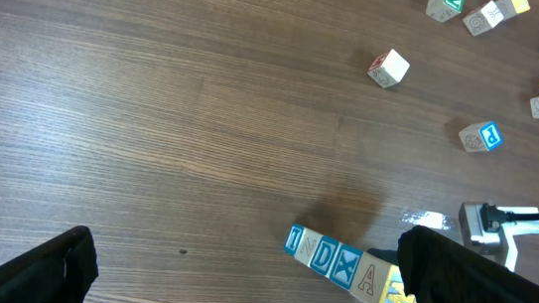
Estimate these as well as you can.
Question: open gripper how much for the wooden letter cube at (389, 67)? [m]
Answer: 0.04 m

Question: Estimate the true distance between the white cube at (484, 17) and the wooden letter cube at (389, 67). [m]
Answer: 0.18 m

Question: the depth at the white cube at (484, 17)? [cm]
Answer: 43 cm

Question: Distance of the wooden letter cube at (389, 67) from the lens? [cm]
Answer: 37 cm

